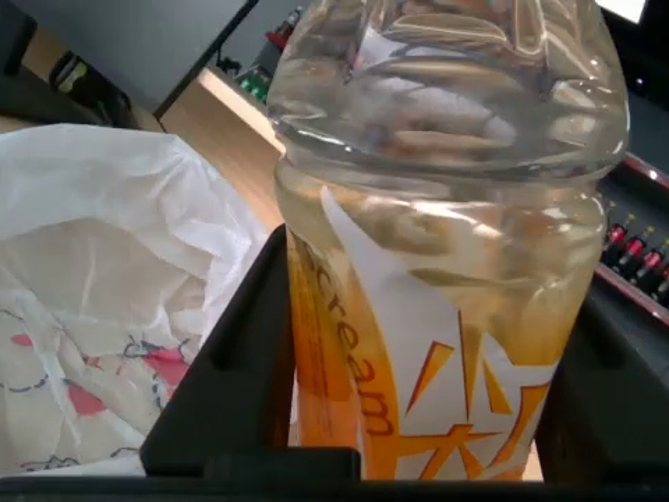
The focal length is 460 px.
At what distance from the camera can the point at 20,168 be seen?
1.027 ft

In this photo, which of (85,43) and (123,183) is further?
(85,43)

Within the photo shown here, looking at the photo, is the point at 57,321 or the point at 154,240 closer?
the point at 57,321

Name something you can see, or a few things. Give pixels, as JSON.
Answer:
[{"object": "bottle", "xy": [442, 209]}]

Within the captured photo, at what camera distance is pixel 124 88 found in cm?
54.4

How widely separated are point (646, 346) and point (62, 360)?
1.895 metres

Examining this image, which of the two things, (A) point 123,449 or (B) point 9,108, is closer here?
(A) point 123,449

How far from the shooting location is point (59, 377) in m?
0.288

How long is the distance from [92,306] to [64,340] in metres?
0.050

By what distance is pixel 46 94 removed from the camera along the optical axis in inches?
25.86

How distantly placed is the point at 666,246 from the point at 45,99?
192.6 centimetres

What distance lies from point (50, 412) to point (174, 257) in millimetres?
172

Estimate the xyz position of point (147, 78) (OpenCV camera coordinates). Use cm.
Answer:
(-21.6, -19.9, 54.1)

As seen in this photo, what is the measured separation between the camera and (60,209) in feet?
1.206

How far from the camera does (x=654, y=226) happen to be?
166.1 cm

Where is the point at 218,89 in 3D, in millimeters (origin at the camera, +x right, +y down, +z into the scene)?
(-137, -190, 547)

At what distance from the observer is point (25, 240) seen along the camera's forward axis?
0.353 metres

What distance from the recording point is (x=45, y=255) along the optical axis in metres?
0.361
